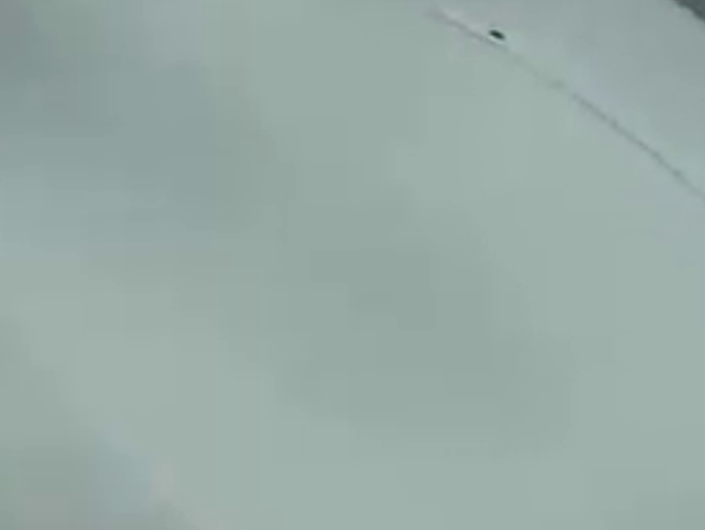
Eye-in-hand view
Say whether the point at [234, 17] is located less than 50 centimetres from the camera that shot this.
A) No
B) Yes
B
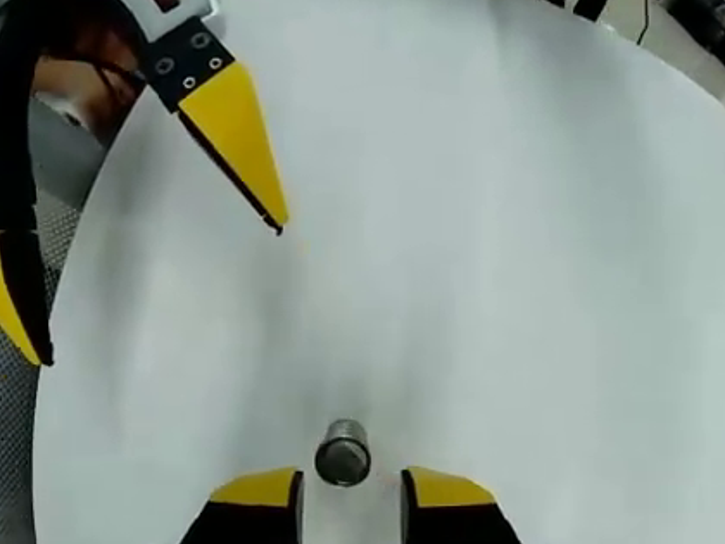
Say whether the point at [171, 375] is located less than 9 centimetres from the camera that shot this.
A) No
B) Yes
A
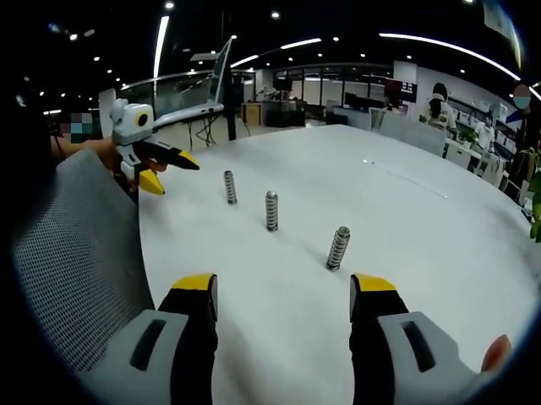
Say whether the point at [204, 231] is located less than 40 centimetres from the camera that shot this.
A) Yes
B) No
A
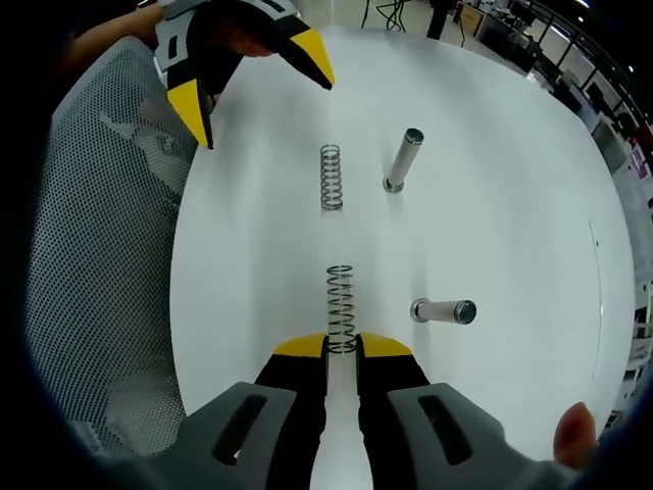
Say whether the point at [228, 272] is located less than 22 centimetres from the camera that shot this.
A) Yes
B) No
A
